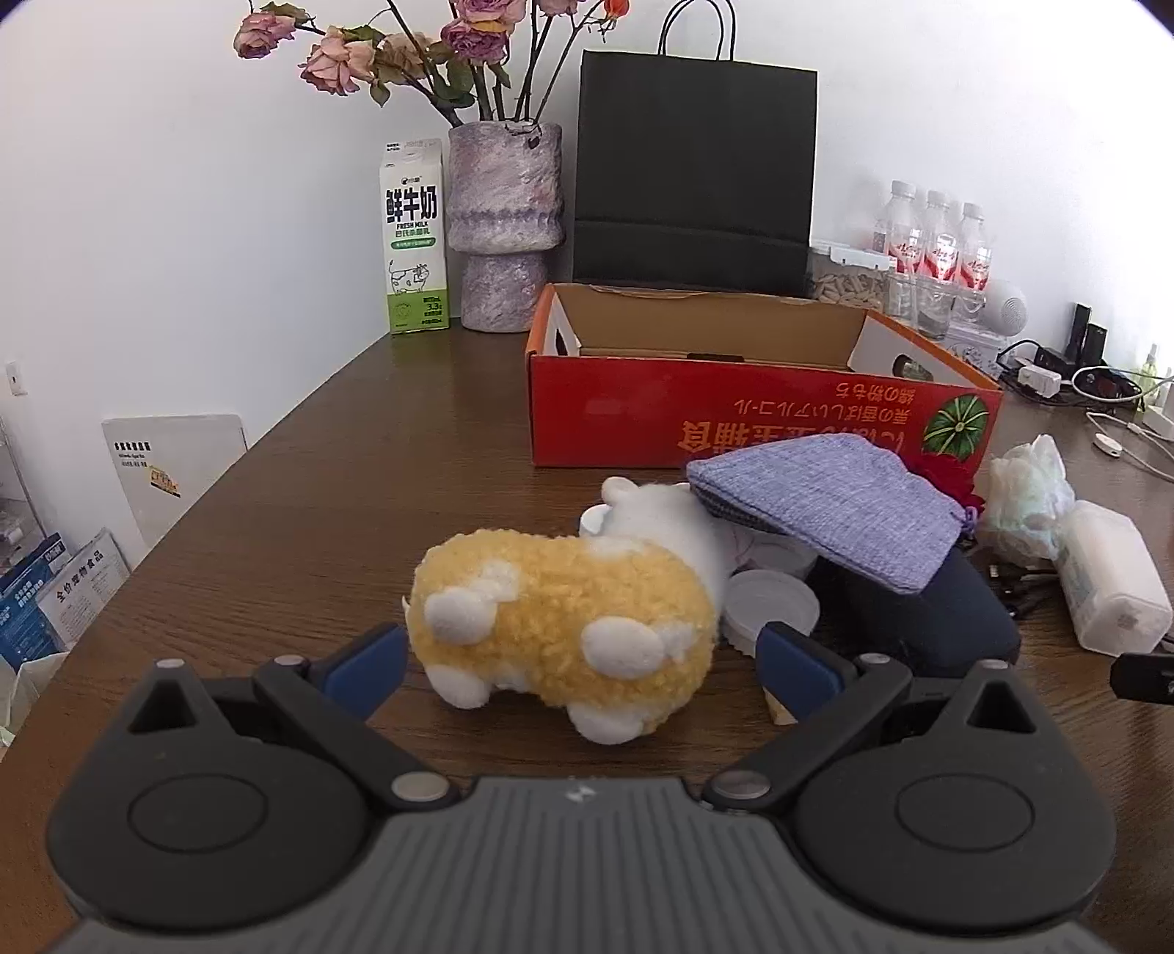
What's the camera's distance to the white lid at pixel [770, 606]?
approx. 21 cm
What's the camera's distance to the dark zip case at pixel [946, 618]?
approx. 18 cm
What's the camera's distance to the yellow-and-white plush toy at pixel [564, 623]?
approx. 15 cm
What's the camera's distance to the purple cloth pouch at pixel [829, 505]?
approx. 18 cm
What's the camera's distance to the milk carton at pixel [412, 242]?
approx. 56 cm
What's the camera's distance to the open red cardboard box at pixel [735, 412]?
approx. 30 cm
